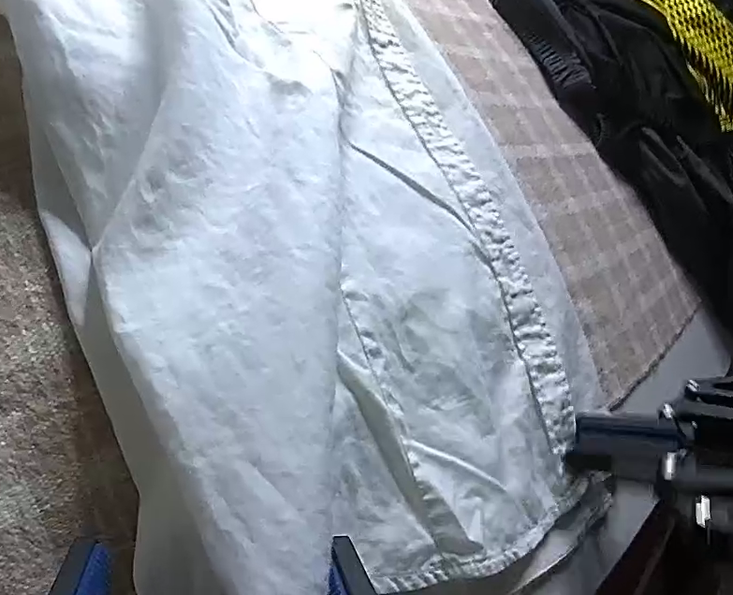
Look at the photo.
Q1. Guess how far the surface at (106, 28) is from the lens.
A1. Roughly 16 centimetres.

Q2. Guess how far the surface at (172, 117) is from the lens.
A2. Roughly 15 centimetres.

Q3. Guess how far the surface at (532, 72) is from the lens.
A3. Roughly 40 centimetres.

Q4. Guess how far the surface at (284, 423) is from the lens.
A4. Roughly 12 centimetres.

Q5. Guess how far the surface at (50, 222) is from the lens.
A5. Roughly 14 centimetres.

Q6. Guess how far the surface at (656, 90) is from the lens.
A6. Roughly 41 centimetres.

